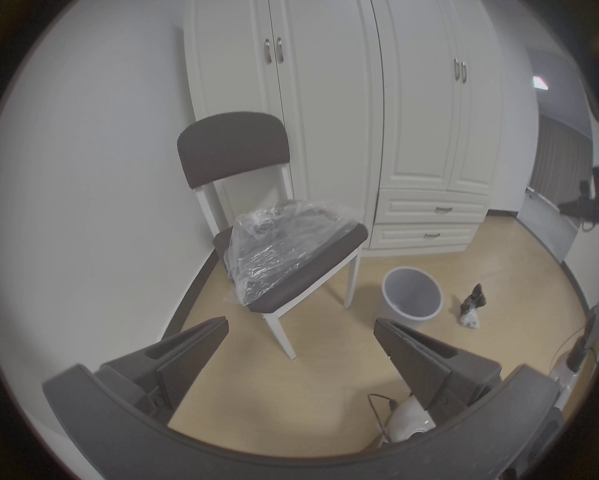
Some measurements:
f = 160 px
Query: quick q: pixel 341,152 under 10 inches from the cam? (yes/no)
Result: no
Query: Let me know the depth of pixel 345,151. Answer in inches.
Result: approx. 23.8 inches
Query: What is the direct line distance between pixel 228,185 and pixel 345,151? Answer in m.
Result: approx. 0.562 metres
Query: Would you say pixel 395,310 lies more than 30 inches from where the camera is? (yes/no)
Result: no
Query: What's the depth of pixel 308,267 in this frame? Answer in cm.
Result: approx. 34.1 centimetres
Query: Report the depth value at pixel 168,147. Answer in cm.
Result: approx. 63.3 centimetres
